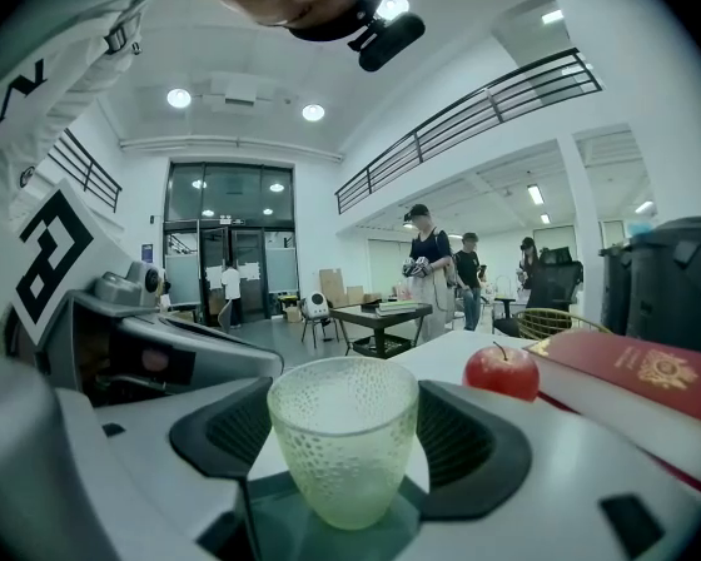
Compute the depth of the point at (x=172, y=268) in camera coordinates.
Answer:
Estimated at 3454 millimetres.
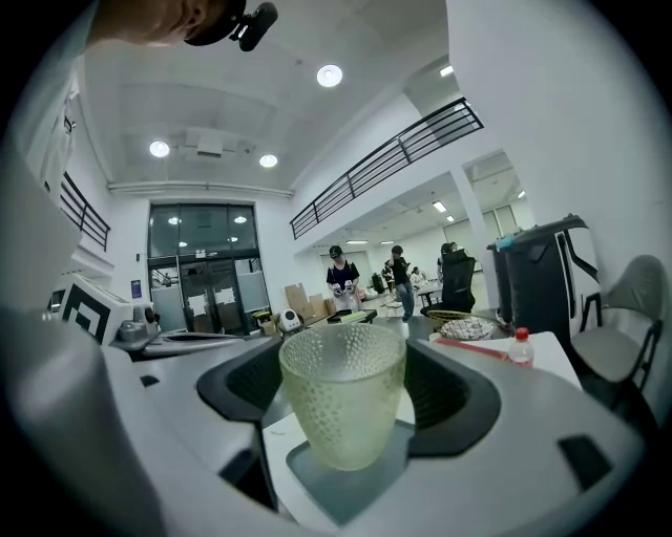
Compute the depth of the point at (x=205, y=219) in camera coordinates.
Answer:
Estimated at 4045 millimetres.
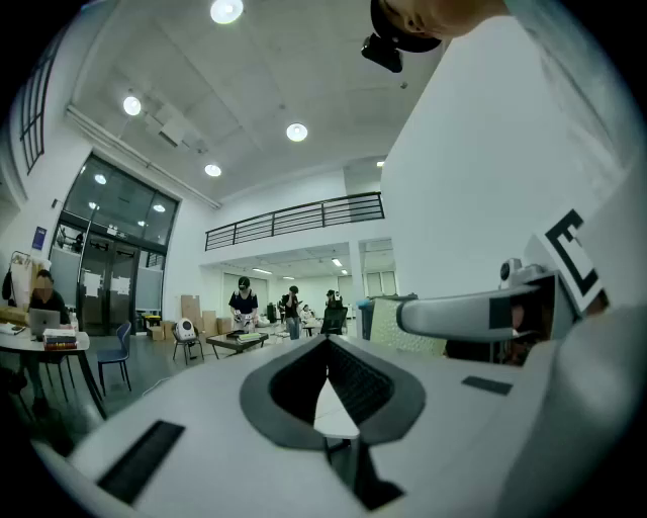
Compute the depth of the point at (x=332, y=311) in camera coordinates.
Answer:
Estimated at 2728 millimetres.
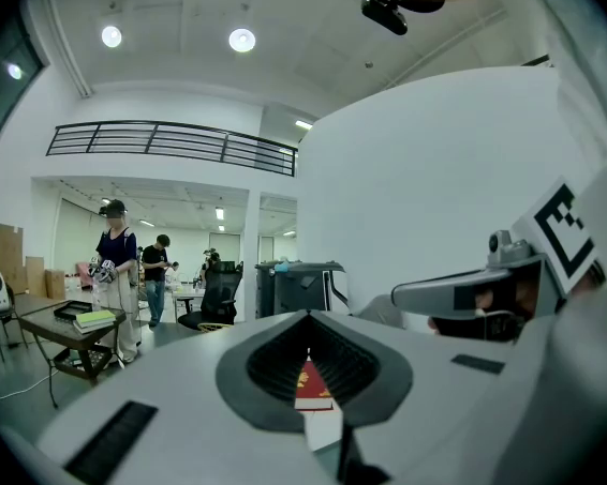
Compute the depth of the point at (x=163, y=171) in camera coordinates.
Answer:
Estimated at 2115 millimetres.
